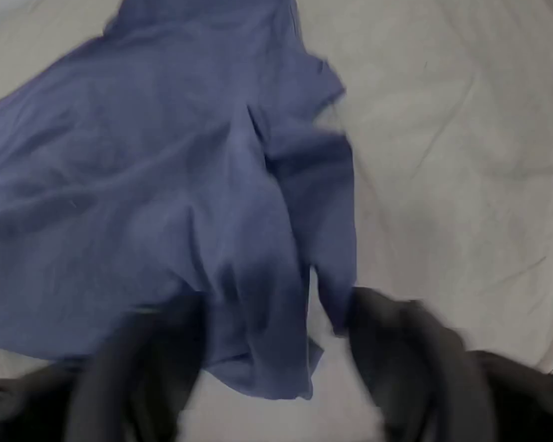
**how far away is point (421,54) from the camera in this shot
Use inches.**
7.5 inches

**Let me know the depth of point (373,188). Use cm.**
16.7 centimeters

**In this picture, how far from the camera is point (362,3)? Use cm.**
21.7 centimeters

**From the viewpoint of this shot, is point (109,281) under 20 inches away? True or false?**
true

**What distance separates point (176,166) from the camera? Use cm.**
21.7 centimeters

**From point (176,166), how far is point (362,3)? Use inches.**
9.5 inches

